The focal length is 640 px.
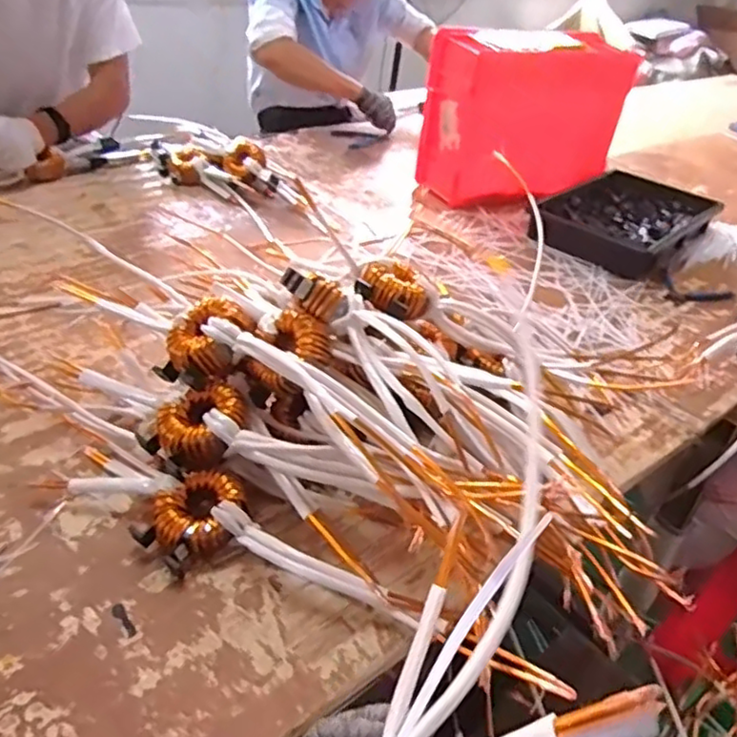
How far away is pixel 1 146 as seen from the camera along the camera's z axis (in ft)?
3.55

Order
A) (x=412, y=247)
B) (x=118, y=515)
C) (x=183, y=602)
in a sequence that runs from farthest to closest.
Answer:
(x=412, y=247) → (x=118, y=515) → (x=183, y=602)

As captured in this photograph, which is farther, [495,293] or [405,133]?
[405,133]

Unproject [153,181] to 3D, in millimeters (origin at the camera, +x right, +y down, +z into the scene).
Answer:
(-408, -354, 1239)

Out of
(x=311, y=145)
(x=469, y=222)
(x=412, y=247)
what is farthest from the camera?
(x=311, y=145)

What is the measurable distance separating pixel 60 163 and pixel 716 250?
1196mm

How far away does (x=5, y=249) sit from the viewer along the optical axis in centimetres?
96.3

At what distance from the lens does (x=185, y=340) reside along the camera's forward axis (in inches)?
23.57

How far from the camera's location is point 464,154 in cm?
117.4

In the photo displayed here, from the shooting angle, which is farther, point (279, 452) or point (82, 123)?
point (82, 123)

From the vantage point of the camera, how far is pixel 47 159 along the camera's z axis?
1.15 metres

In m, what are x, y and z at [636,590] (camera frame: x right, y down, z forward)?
(0.445, 0.369, 1.049)

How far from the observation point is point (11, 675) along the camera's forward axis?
0.47 metres

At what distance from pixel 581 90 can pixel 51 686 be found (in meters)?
1.19

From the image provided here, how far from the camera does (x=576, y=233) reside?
3.673ft

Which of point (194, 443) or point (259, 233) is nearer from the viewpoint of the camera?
point (194, 443)

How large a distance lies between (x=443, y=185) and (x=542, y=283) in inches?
12.94

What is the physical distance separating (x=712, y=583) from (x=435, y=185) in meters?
0.92

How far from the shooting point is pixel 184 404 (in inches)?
23.32

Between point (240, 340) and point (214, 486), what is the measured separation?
131 millimetres

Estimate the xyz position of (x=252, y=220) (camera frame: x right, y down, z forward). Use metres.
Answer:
(-0.200, -0.255, 1.121)

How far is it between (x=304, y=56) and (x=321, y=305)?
974mm

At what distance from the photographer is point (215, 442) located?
57.3cm
